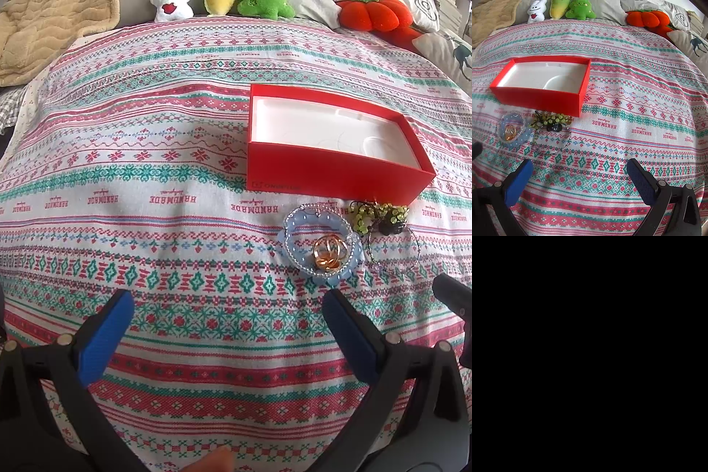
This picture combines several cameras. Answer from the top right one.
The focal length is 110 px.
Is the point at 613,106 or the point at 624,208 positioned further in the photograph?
the point at 613,106

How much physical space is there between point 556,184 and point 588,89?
0.587 ft

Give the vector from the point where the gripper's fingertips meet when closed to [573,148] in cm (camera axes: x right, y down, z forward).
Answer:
(-1.5, -0.2, 3.6)

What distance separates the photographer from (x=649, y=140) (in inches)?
7.06

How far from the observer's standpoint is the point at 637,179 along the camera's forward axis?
0.259 ft

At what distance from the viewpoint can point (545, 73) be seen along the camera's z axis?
0.613ft

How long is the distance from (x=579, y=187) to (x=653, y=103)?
0.220 m

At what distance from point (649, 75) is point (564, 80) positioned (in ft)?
0.749

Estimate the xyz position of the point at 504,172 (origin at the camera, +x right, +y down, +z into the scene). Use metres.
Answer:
(-0.132, 0.083, 0.122)

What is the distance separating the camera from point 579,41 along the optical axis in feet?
1.021

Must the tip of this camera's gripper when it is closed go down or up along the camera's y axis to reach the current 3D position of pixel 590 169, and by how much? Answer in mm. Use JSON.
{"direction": "down", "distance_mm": 23}

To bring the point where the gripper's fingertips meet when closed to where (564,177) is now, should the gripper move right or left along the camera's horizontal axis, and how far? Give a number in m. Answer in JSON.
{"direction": "left", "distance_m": 0.023}

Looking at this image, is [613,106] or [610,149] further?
[613,106]

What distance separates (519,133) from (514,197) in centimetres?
13.3

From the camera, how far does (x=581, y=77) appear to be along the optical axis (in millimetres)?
183

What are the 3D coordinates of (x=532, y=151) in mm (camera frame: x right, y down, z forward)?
(-89, 52, 153)

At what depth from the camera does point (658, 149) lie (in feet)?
0.567

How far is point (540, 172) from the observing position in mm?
132

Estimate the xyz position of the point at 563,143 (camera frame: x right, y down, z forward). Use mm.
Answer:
(-41, 39, 164)

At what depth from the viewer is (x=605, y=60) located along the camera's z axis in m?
0.260

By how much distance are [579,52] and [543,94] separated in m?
0.189

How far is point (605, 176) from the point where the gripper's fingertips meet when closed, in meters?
0.049

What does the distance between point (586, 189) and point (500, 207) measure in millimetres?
114

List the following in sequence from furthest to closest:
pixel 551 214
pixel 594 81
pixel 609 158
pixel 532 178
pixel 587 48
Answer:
pixel 587 48, pixel 594 81, pixel 609 158, pixel 532 178, pixel 551 214

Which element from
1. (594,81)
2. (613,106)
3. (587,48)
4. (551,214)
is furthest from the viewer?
(587,48)

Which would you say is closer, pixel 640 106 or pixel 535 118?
pixel 535 118

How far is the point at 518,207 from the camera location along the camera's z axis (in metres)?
0.096
